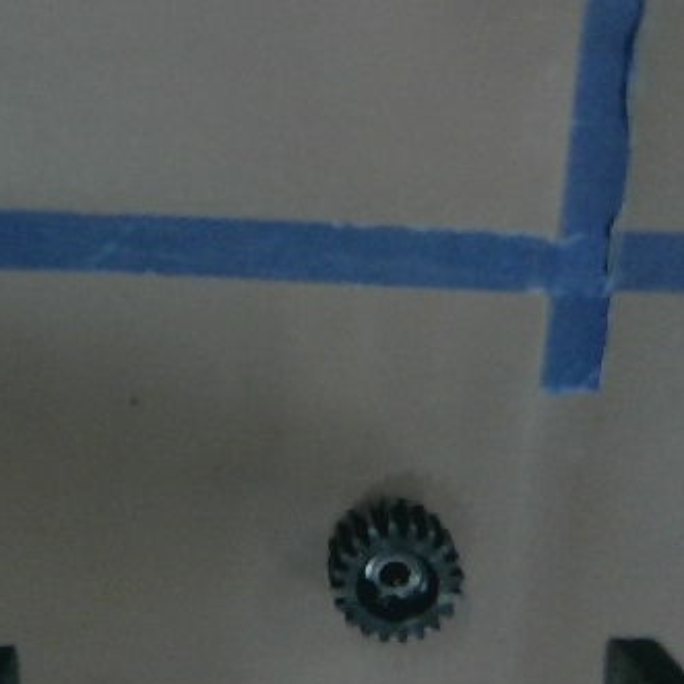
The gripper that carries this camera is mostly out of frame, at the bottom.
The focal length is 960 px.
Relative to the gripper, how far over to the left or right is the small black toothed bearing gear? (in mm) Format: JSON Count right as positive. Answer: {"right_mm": 16}
